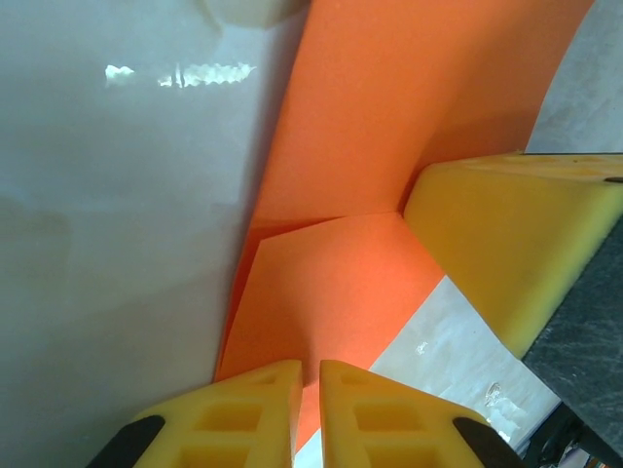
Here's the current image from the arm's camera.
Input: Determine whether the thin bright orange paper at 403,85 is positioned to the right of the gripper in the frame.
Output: Yep.
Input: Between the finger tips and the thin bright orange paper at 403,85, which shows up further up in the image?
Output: The thin bright orange paper at 403,85.
